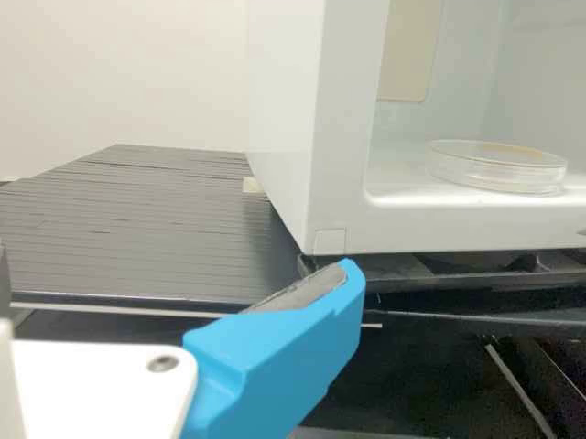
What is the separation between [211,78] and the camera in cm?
93.6

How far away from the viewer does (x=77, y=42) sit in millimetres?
915

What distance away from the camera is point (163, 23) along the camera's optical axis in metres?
0.901

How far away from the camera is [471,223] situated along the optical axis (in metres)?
0.255

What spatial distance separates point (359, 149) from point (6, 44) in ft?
3.354

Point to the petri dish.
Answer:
[494,169]

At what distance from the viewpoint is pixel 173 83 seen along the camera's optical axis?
3.084ft

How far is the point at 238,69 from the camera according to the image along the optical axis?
36.61 inches

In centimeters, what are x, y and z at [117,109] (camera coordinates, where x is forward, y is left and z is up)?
(96.0, 40.5, 25.4)

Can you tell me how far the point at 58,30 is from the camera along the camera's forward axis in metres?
0.907

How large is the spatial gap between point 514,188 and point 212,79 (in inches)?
31.21

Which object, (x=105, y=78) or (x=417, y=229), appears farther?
(x=105, y=78)

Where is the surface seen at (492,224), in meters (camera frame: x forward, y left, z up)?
(0.257, -0.123, -0.004)

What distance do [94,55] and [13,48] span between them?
7.22 inches

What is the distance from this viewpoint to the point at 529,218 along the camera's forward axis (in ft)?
0.850

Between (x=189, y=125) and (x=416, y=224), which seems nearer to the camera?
(x=416, y=224)

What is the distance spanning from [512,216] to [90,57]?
958 millimetres

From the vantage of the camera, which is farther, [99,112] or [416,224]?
[99,112]
